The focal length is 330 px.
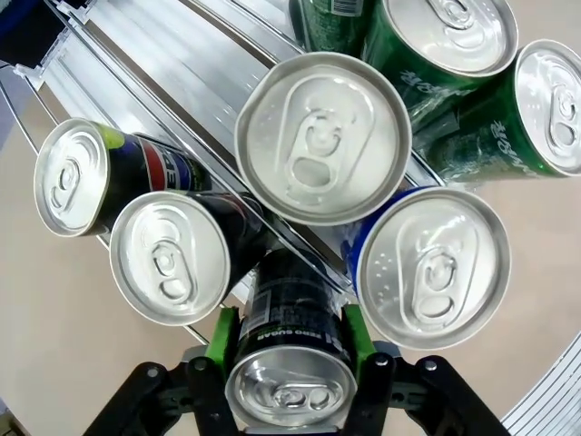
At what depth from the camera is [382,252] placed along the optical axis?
0.303 feet

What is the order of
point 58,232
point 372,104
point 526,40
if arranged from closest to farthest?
point 372,104, point 58,232, point 526,40

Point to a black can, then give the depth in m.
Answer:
[290,313], 0.121 m

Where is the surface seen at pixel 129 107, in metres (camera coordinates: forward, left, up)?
(0.238, 0.134, 0.094)

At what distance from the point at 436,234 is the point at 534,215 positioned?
20.5 cm

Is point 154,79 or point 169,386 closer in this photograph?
point 169,386

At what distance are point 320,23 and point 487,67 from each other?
8.6cm

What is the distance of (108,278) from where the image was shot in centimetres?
25.4

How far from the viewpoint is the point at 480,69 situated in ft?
0.284

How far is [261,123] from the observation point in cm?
9.4

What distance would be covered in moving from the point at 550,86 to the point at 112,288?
323 mm

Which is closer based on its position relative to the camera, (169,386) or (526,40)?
(169,386)

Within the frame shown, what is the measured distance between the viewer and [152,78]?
0.234 m

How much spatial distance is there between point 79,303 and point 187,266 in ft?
0.747

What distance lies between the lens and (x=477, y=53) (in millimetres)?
86

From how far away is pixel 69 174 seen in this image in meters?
0.114

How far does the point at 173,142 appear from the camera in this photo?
237 mm

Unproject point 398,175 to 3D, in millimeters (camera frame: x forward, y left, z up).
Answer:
(89, -31, 13)
